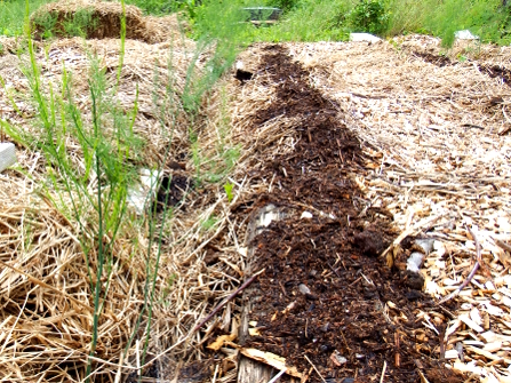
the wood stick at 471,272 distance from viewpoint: 1.151 m.
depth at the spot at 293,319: 1.037 m.
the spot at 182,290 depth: 1.241 m.
